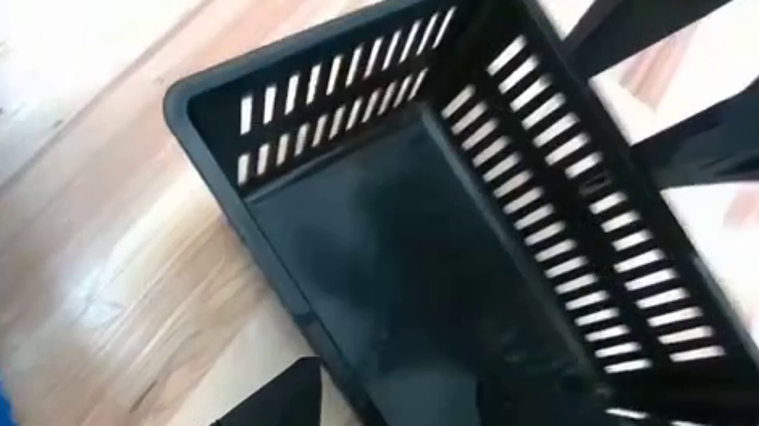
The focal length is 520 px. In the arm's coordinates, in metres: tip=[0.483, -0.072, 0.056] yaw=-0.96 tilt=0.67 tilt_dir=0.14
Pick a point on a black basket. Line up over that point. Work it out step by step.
Black basket: at (440, 200)
Where the gripper would land: (322, 393)
Gap right in the image ≈ 0.040 m
Gap up in the image ≈ 0.068 m
Image right, in the arm's axes = (cos(yaw), sin(yaw)) = (cos(-0.96), sin(-0.96)) = (0.574, -0.819)
Image up, in the arm's axes = (-sin(yaw), cos(yaw)) = (0.819, 0.574)
Move = gap right × image right + gap up × image up = 0.040 × (0.574, -0.819) + 0.068 × (0.819, 0.574) = (0.079, 0.006) m
Goal = tip + move = (0.483, -0.072) + (0.079, 0.006) = (0.562, -0.066) m
Length of the move = √(0.079² + 0.006²) = 0.079 m
Already lined up (within 0.02 m)? 0.079 ≥ 0.02, so no
